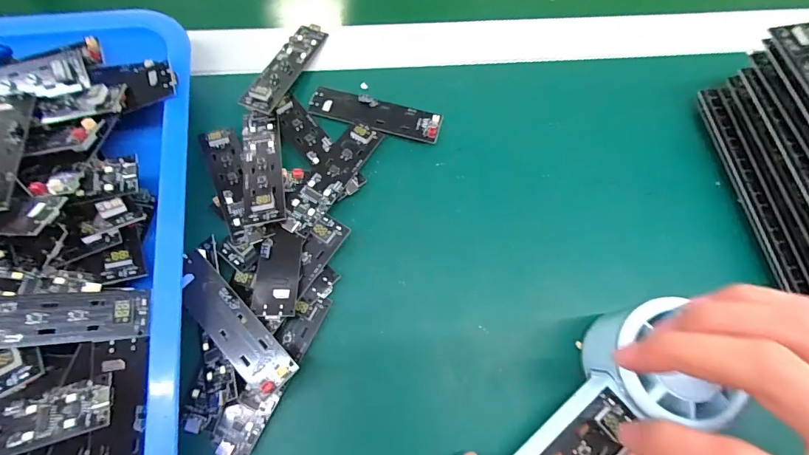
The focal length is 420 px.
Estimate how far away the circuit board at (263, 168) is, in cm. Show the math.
Endpoints: (259, 112), (264, 224)
Real size ≈ 6.9 cm
Apparent size = √((264 − 259)² + (224 − 112)²) = 112 px
Distance = focal length × real size ÷ apparent size = 420 × 6.9 ÷ 112 = 25.9 cm
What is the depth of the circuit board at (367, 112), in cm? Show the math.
Endpoints: (310, 97), (439, 130)
Real size ≈ 9.2 cm
Apparent size = √((439 − 310)² + (130 − 97)²) = 133 px
Distance = focal length × real size ÷ apparent size = 420 × 9.2 ÷ 133 = 29.1 cm
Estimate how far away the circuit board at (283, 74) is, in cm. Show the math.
Endpoints: (319, 27), (251, 110)
Real size ≈ 7.5 cm
Apparent size = √((319 − 251)² + (110 − 27)²) = 107 px
Distance = focal length × real size ÷ apparent size = 420 × 7.5 ÷ 107 = 29.4 cm
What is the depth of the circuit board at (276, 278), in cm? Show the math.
Endpoints: (280, 227), (267, 318)
Real size ≈ 5.2 cm
Apparent size = √((280 − 267)² + (318 − 227)²) = 92 px
Distance = focal length × real size ÷ apparent size = 420 × 5.2 ÷ 92 = 23.7 cm
